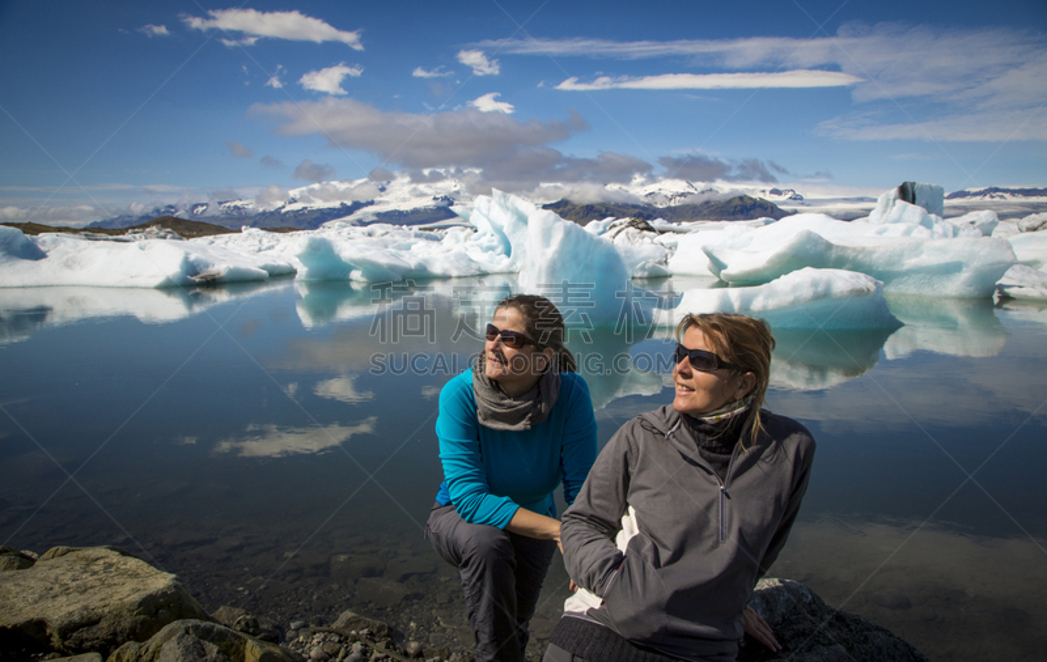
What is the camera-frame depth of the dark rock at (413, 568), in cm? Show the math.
Opposite edges: (385, 577), (438, 559)
Physical size across the view ≈ 22.5 cm
Apparent size = √((438 − 385)² + (577 − 559)²) = 56 px
Focal length ≈ 580 px
Depth = focal length × physical size ÷ apparent size = 580 × 22.5 ÷ 56 = 233.0 cm
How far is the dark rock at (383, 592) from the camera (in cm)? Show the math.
Opposite edges: (357, 582), (410, 593)
Physical size across the view ≈ 20.3 cm
Apparent size = √((410 − 357)² + (593 − 582)²) = 54 px
Depth = focal length × physical size ÷ apparent size = 580 × 20.3 ÷ 54 = 218.0 cm
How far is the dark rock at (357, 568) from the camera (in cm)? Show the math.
Opposite edges: (330, 567), (385, 567)
Physical size across the view ≈ 21.9 cm
Apparent size = 385 − 330 = 55 px
Depth = focal length × physical size ÷ apparent size = 580 × 21.9 ÷ 55 = 230.9 cm
